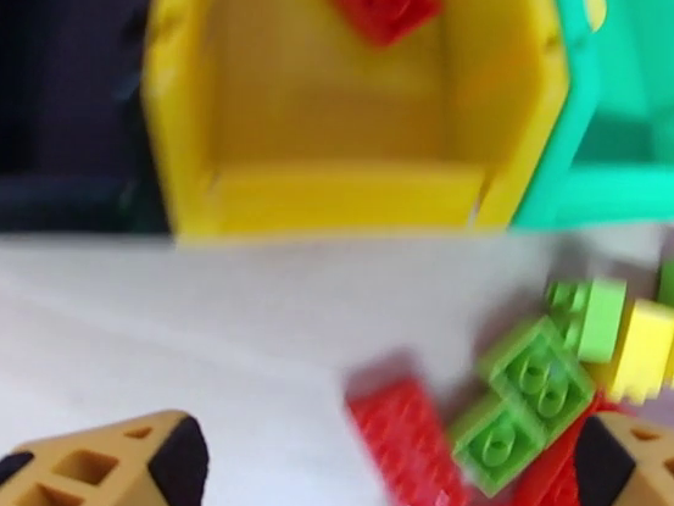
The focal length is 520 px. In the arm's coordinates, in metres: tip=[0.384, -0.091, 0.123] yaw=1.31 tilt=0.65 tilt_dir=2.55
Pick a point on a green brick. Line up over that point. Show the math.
Green brick: pixel (584, 310)
Spot straight below the gripper: (323, 348)
Error right in the picture ≈ 0.104 m
Error up in the picture ≈ 0.013 m
Picture right, in the arm's axes = (cos(yaw), sin(yaw)) = (cos(1.31), sin(1.31)) = (0.258, 0.966)
Picture up, in the arm's axes = (-sin(yaw), cos(yaw)) = (-0.966, 0.258)
Move = error right · picture right + error up · picture up = 0.104 · (0.258, 0.966) + 0.013 · (-0.966, 0.258) = (0.014, 0.104) m
Goal = tip + move = (0.384, -0.091) + (0.014, 0.104) = (0.398, 0.013) m
Distance to move = √(0.014² + 0.104²) = 0.105 m
Lined up before moving (within 0.02 m)? 0.105 ≥ 0.02, so no
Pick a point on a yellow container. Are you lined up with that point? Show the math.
Yellow container: pixel (289, 124)
Spot straight below the gripper: (323, 348)
Error right in the picture ≈ -0.015 m
Error up in the picture ≈ 0.089 m
Picture right, in the arm's axes = (cos(yaw), sin(yaw)) = (cos(1.31), sin(1.31)) = (0.258, 0.966)
Picture up, in the arm's axes = (-sin(yaw), cos(yaw)) = (-0.966, 0.258)
Move = error right · picture right + error up · picture up = -0.015 · (0.258, 0.966) + 0.089 · (-0.966, 0.258) = (-0.090, 0.008) m
Goal = tip + move = (0.384, -0.091) + (-0.090, 0.008) = (0.294, -0.083) m
Distance to move = √((-0.090)² + 0.008²) = 0.090 m
Lined up (within 0.02 m)? 0.090 ≥ 0.02, so no
